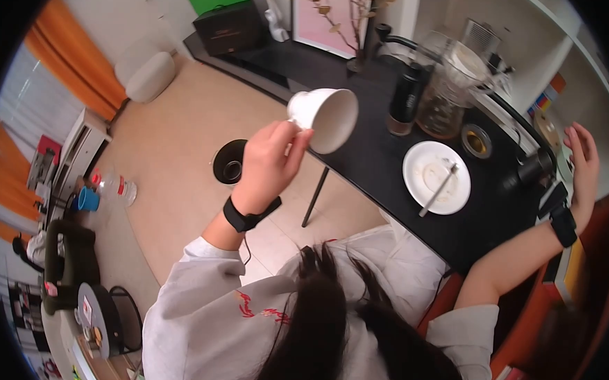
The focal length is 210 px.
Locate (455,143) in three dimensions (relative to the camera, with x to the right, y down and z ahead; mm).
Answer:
(315, -101, 357)

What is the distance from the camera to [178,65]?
6.597 feet

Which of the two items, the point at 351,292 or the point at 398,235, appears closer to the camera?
the point at 351,292

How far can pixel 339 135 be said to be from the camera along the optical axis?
0.317 m

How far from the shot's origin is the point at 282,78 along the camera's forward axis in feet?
3.639

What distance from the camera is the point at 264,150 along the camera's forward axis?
0.244 metres

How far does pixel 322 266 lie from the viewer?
0.444m

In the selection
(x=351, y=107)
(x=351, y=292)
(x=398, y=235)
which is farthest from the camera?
(x=398, y=235)

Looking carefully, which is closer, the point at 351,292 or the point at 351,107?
the point at 351,107

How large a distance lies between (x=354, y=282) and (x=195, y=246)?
0.319 meters

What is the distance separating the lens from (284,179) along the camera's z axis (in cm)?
26.9

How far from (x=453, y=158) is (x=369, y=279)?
314 mm

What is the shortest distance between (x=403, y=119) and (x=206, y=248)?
0.415 m

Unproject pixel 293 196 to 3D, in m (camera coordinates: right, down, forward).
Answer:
(-0.065, 0.036, 1.214)

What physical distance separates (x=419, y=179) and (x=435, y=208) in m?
0.064

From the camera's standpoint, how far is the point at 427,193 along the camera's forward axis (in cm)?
34.0

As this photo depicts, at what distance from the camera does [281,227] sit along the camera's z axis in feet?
3.726

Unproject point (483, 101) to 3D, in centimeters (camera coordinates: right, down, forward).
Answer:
(44.6, -22.8, 35.5)

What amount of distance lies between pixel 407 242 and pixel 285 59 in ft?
3.862

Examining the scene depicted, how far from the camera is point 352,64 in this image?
81.5cm

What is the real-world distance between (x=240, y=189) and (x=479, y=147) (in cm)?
48.7

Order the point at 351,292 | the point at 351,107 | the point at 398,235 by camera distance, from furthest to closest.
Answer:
1. the point at 398,235
2. the point at 351,292
3. the point at 351,107
